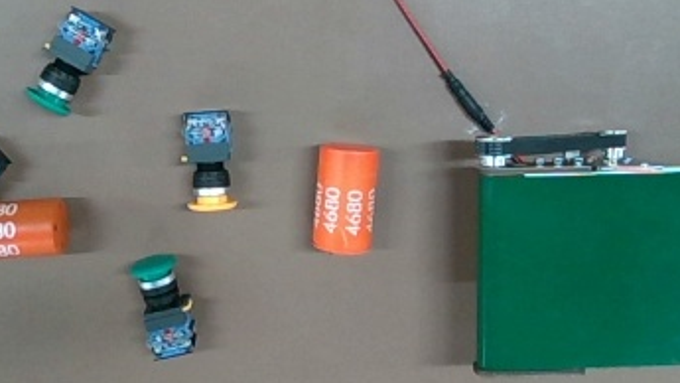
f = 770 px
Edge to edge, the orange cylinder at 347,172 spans five centimetres.
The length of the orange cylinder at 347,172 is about eight centimetres.
